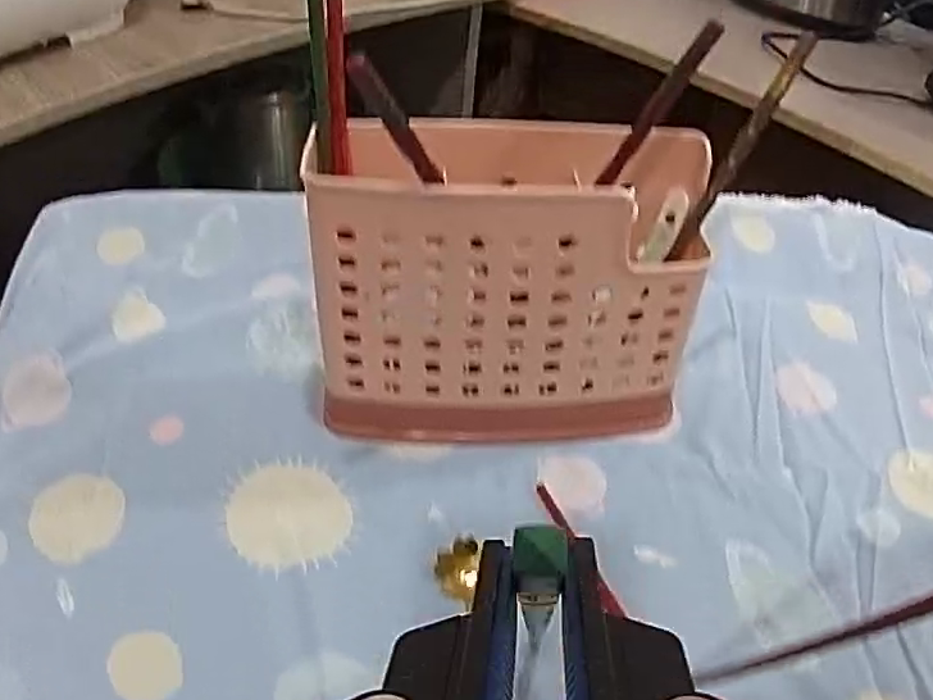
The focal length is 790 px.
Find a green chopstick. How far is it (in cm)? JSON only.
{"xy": [318, 1], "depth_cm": 31.4}
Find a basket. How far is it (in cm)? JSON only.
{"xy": [482, 308], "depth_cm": 35.3}
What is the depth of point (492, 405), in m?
0.39
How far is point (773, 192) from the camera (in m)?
0.89
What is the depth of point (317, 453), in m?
0.39
